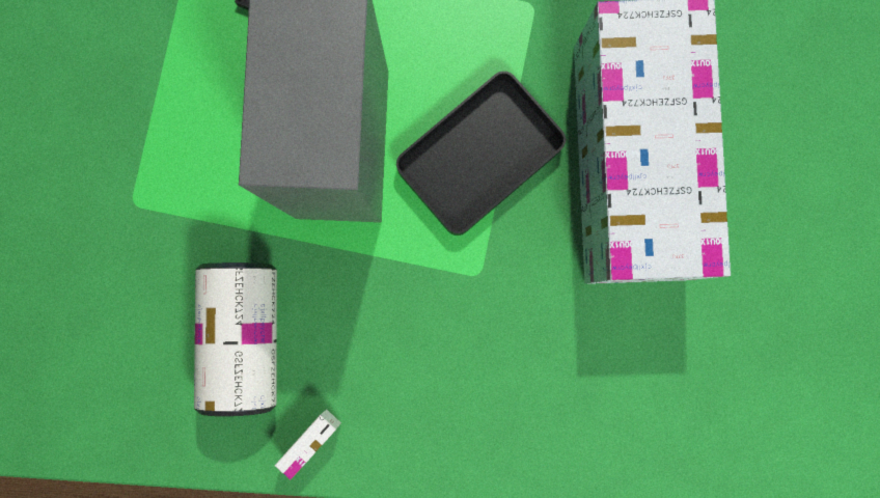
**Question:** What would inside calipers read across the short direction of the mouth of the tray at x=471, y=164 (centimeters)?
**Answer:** About 8.3 cm.

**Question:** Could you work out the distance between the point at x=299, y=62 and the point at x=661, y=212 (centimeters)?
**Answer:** About 28.4 cm.

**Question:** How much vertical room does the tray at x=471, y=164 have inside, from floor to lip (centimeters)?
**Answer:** About 2.0 cm.

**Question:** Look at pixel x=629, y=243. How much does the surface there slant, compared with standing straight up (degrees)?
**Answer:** About 90 degrees.

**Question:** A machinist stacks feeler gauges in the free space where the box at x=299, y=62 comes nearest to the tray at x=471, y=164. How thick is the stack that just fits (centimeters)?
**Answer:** About 1.2 cm.

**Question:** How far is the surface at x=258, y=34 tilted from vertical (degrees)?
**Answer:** About 90 degrees.

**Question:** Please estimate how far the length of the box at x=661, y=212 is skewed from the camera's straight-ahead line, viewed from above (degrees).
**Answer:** About 1 degree.

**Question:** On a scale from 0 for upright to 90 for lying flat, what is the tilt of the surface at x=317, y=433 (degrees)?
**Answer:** About 90 degrees.

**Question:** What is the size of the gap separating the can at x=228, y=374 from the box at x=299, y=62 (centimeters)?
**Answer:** About 4.4 cm.

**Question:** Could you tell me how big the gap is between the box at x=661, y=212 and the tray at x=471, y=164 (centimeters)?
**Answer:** About 1.4 cm.

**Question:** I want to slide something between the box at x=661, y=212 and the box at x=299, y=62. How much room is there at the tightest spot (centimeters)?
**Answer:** About 16.6 cm.

